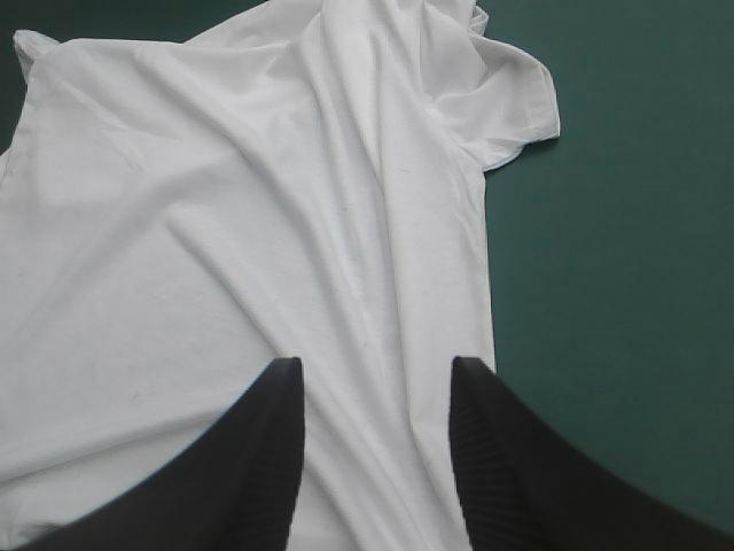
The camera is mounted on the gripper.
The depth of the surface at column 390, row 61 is 44.3 cm.
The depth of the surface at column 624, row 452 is 33.6 cm.
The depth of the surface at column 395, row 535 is 34.1 cm.
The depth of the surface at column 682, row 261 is 36.6 cm.
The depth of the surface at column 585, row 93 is 42.3 cm.
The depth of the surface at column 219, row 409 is 38.6 cm.
